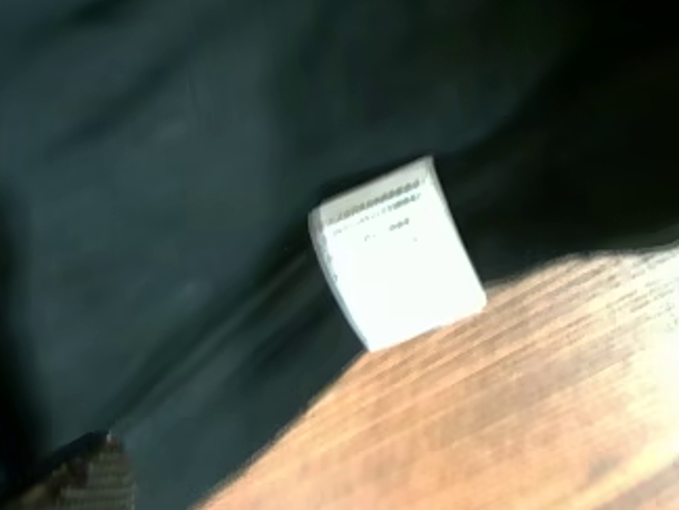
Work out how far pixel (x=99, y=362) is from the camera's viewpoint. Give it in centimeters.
The camera is 26.6cm from pixel (x=99, y=362).
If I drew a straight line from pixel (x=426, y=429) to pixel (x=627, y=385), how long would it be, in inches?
approx 2.8in
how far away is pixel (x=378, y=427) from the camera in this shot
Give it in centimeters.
Its depth is about 24.3cm.
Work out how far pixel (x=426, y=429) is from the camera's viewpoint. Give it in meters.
Looks like 0.236m.
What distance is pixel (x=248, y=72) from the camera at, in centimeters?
Estimated at 19.6cm.
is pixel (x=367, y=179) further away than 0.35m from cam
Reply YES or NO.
NO
